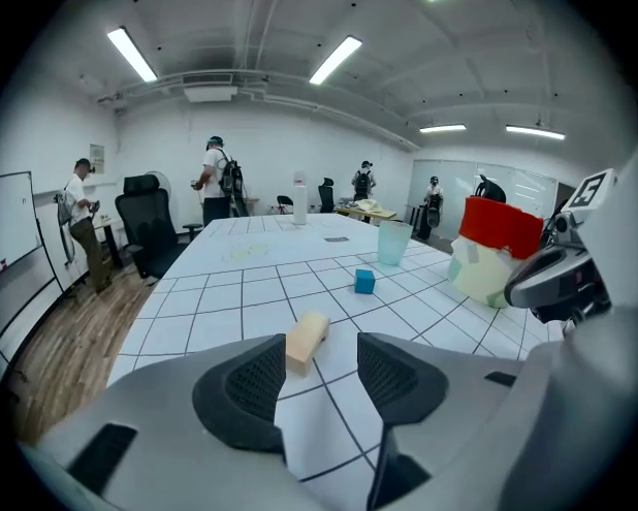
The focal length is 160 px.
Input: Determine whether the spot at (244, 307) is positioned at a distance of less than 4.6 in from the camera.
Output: no
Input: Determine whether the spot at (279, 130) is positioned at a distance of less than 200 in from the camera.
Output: yes
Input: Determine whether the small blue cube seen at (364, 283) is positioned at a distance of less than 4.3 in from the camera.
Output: no
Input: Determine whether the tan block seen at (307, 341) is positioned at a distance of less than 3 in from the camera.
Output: no
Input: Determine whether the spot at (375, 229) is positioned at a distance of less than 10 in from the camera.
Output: no
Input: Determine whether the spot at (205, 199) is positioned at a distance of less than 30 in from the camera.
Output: no
